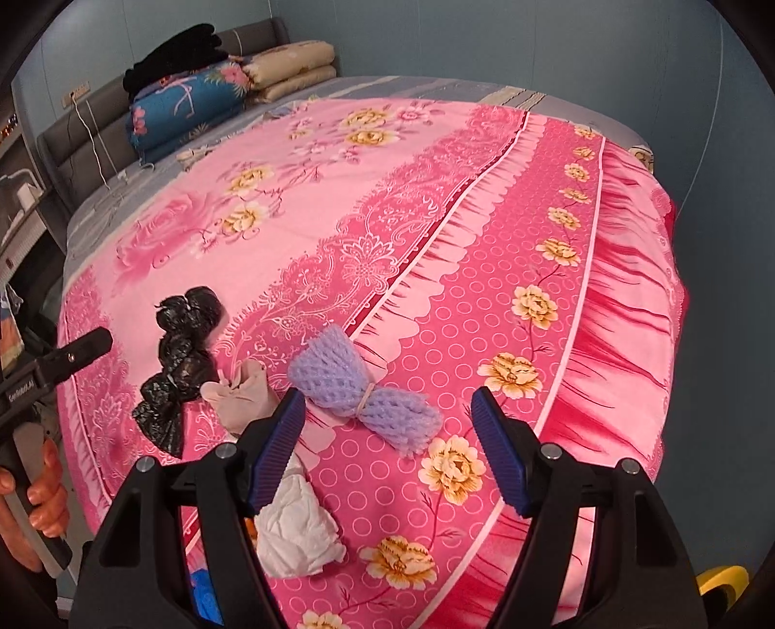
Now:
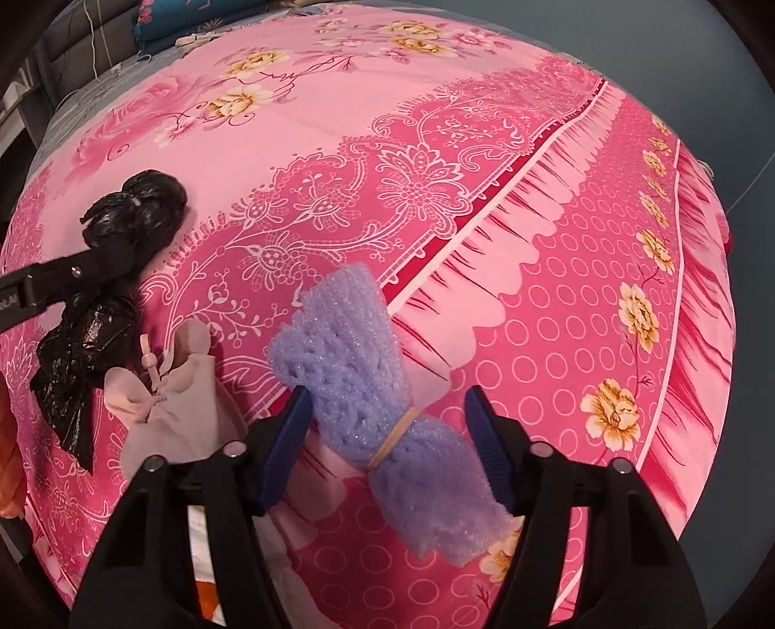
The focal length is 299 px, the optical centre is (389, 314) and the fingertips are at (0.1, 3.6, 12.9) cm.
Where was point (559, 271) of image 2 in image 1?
[459, 294]
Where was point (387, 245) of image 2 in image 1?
[348, 304]
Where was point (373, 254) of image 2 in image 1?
[341, 311]
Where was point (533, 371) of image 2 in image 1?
[439, 356]
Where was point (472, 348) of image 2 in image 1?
[399, 350]
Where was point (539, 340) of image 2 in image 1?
[443, 339]
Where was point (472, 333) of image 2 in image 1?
[398, 342]
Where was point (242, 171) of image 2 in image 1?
[261, 273]
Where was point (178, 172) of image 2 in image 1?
[217, 278]
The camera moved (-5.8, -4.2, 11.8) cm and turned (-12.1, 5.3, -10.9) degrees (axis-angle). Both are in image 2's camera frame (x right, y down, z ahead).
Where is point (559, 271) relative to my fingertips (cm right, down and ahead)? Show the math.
Match in image 1: (459, 294)
Lens distortion: too large to triangulate
Estimated depth: about 16.7 cm
Right of the camera: about 10.9 cm
Down from the camera: about -2.7 cm
From the fingertips = (right, down, depth) - fingertips = (10.9, -2.7, 16.7) - (0.1, 3.6, 12.9) = (10.8, -6.3, 3.8) cm
Is that point where the fingertips would close? no
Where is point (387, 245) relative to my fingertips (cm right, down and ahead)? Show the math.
Match in image 1: (348, 304)
Lens distortion: small
With the camera's turn undone = (348, 304) rotated by (12.1, -5.3, 10.9) degrees = (327, 228)
Parallax in x = 327 - 387 = -60 px
Pixels from centre = 327 - 389 = -62 px
Depth = (focal length * move right - pixels from centre * move ahead) / parallax = (299 * (-5.8) - (-62) * 11.8) / (-60) = (-1734.2 - (-731.6)) / (-60) = -1002.6 / (-60) = 16.7 cm
Right of the camera = (x - centre x) * depth / focal length = (387 - 389) * 16.7 / 299 = -0.1 cm
Down from the camera = (y - centre y) * depth / focal length = (245 - 314) * 16.7 / 299 = -3.9 cm
From the fingertips = (right, down, depth) - fingertips = (-0.1, -3.9, 16.7) - (0.1, 3.6, 12.9) = (-0.2, -7.5, 3.8) cm
Is that point where the fingertips would close? no
